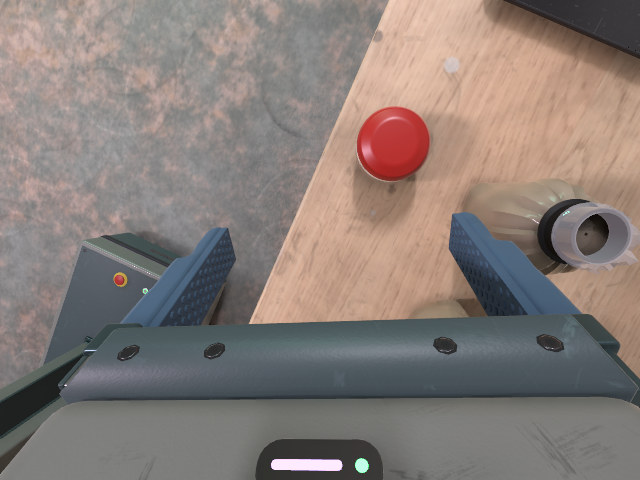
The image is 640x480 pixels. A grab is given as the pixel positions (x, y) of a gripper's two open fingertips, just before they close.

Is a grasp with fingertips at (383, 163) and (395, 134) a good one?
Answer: No

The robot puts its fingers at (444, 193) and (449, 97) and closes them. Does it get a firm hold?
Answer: No

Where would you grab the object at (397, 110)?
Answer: [[355, 117], [425, 177]]

